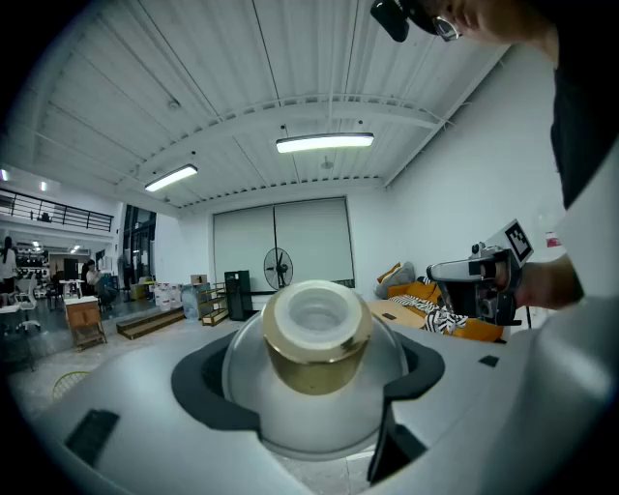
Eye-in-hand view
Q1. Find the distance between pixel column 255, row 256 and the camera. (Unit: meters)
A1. 3.50

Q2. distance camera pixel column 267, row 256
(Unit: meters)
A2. 2.84

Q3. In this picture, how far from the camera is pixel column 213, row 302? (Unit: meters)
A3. 2.77

